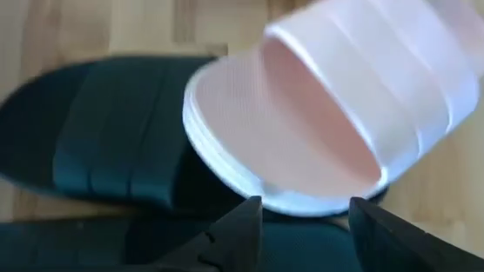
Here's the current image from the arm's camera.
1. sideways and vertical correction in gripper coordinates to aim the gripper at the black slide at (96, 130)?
left 10.2 cm and up 2.1 cm
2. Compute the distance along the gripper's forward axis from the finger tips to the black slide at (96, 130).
3.9 cm
